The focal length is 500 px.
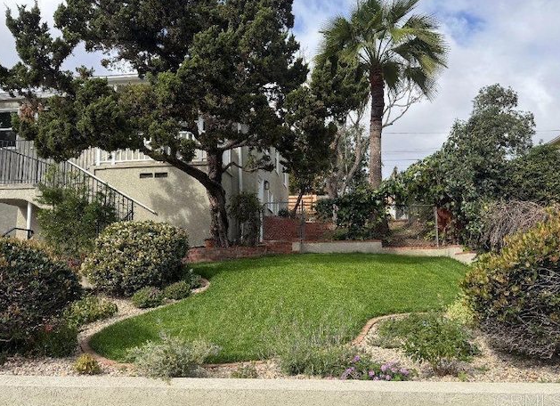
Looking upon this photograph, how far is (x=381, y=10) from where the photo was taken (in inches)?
597

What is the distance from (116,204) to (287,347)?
9.42 meters

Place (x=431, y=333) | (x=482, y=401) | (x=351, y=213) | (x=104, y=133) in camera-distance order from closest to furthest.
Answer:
1. (x=482, y=401)
2. (x=431, y=333)
3. (x=104, y=133)
4. (x=351, y=213)

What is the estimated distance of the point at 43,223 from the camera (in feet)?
38.3

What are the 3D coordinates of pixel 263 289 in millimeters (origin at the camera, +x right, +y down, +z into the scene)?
(-310, 1591, 9169)

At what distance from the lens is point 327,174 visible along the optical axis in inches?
930

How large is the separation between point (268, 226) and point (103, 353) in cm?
1035

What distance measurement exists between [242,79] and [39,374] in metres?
8.41

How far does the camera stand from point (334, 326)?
700 centimetres

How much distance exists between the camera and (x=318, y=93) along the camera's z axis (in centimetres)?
1157

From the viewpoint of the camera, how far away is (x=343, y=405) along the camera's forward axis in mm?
4547

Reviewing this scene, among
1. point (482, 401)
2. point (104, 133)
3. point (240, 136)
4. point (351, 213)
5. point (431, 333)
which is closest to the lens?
point (482, 401)

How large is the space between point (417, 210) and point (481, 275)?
31.3ft

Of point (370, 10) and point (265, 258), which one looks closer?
point (265, 258)

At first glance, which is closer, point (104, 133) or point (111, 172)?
point (104, 133)

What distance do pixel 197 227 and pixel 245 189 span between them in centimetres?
289

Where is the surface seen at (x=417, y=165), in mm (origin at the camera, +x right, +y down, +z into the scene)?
(3919, -1082, 14303)

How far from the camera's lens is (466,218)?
13503 mm

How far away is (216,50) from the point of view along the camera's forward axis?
10616 millimetres

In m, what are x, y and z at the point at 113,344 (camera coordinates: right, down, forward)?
(-2.26, 1.92, 6.80)

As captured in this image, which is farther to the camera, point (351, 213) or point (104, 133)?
point (351, 213)

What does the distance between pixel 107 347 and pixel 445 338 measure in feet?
14.2

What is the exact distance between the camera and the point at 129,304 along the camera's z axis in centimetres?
901
